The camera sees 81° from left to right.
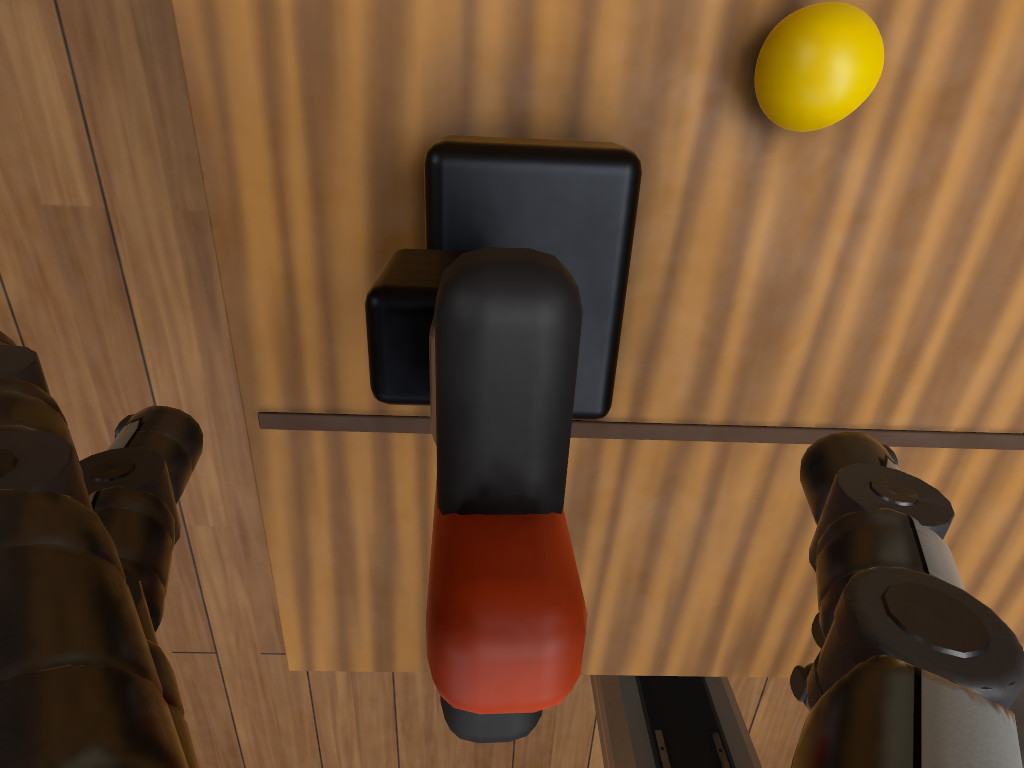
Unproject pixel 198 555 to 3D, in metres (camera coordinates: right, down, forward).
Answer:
(-0.785, 0.430, 1.515)

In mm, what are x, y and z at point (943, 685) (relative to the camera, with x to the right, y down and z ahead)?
(52, 36, 72)

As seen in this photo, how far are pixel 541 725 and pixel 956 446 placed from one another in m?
1.759

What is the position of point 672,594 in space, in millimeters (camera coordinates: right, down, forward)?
(119, 156, 449)

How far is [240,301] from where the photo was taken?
34.3 cm

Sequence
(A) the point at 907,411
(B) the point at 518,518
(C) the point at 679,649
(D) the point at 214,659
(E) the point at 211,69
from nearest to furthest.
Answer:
(B) the point at 518,518 < (E) the point at 211,69 < (A) the point at 907,411 < (C) the point at 679,649 < (D) the point at 214,659

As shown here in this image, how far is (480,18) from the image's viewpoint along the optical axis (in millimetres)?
284

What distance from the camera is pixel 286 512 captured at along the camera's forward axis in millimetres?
409

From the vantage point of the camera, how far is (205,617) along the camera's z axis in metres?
1.609

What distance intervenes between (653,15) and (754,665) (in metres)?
0.464

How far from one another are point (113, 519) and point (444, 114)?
26.1 centimetres

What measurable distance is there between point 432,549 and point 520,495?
0.022 meters

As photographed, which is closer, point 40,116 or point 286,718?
point 40,116

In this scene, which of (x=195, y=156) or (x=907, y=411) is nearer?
(x=907, y=411)

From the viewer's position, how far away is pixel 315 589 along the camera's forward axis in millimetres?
441

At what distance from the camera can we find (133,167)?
1.108 meters

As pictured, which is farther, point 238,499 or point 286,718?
point 286,718

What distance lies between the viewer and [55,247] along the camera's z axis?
46.06 inches

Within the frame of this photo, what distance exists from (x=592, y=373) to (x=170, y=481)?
0.742 ft

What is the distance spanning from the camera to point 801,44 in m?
0.257

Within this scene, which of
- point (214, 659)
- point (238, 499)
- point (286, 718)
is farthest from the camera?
point (286, 718)

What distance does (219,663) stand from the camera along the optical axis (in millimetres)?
1687

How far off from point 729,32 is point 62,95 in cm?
121.9
